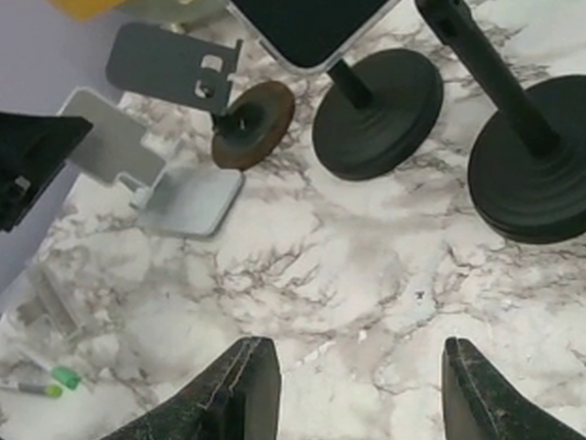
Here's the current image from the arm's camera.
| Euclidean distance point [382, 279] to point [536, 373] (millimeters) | 134 |
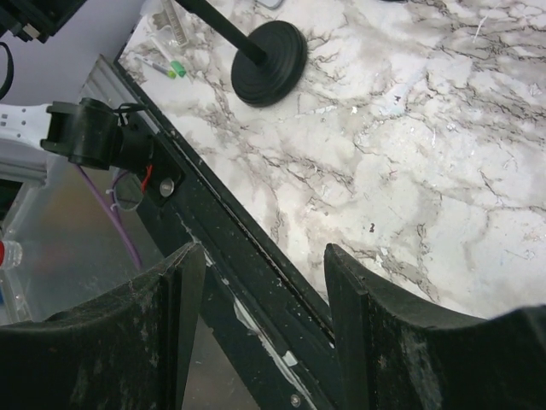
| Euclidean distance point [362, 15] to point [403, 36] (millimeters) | 60 |
